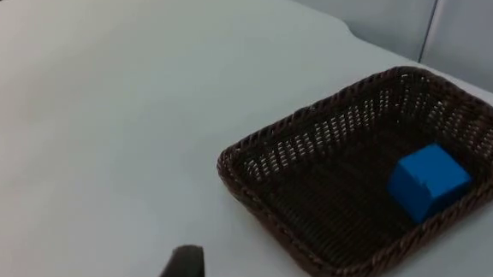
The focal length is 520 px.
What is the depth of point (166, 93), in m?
0.705
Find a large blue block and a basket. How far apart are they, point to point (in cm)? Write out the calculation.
Large blue block: pixel (428, 179), depth ≈ 49.4 cm
Basket: pixel (365, 173), depth ≈ 57.1 cm
Difference in the image plane ≈ 3.7 cm
Depth difference = 57.1 − 49.4 = 7.7 cm
Straight-line distance = √(difference in the image plane² + depth difference²) = √(3.7² + 7.7²) = 8.5 cm
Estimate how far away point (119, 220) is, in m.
0.553
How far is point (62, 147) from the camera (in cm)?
63.5
